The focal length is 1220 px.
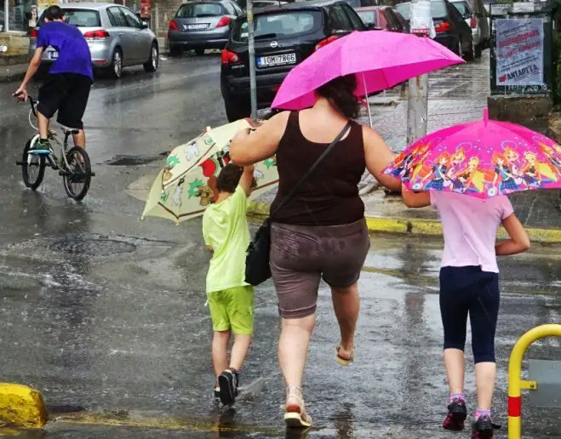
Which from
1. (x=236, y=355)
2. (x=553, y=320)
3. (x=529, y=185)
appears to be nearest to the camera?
(x=529, y=185)

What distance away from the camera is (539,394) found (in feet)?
16.9

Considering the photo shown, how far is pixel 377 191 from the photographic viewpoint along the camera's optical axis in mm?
13289

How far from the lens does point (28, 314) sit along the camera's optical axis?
8547 millimetres

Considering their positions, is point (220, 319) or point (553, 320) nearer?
point (220, 319)

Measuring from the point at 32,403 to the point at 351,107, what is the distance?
226 centimetres

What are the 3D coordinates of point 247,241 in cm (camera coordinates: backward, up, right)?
(-672, -12, -18)

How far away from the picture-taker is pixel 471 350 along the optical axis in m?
7.62

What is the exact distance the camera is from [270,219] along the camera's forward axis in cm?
600

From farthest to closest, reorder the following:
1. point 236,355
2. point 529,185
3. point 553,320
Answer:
1. point 553,320
2. point 236,355
3. point 529,185

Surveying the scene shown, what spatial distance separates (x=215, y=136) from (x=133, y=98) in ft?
54.5

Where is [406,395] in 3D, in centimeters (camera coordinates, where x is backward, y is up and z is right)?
(-675, -97, 70)

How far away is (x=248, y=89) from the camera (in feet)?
60.5

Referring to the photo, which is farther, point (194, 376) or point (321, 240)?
point (194, 376)

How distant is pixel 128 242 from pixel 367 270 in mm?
2382

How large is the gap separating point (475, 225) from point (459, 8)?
28108mm

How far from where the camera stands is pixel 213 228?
670cm

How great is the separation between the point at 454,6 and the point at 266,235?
2455 centimetres

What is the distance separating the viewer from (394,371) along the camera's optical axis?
23.6 feet

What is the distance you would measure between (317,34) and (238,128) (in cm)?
1233

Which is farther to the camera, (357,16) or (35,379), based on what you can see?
(357,16)

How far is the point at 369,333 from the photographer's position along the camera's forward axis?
8.09 m

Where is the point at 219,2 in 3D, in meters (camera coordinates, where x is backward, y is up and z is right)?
(-34.56, 6.17, -1.74)
